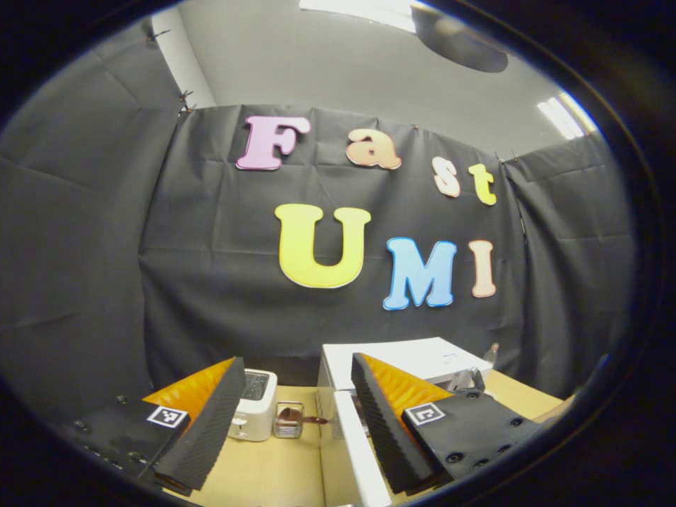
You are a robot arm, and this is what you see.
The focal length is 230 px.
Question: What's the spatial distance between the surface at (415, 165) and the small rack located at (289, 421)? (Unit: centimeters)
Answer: Straight line: 119.8 centimeters.

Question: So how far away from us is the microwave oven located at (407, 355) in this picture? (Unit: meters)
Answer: That's 0.565 meters.

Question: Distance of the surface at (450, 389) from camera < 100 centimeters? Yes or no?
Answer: yes

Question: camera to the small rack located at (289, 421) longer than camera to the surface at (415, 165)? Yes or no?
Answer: no

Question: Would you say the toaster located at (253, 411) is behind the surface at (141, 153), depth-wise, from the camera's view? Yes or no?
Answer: no

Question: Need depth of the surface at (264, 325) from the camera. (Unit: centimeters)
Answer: Close to 68.6 centimeters.

